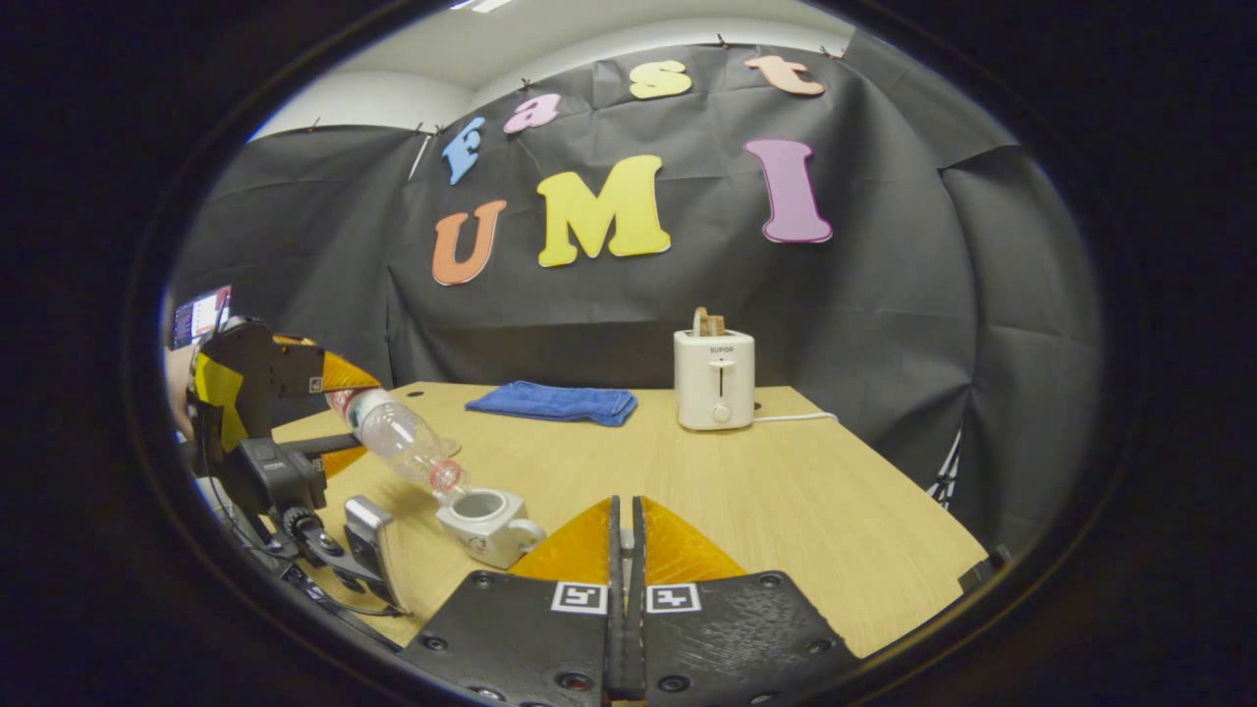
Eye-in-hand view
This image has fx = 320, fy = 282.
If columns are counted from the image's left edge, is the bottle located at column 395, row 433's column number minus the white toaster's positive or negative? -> Negative
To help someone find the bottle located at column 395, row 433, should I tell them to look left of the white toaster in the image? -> Yes
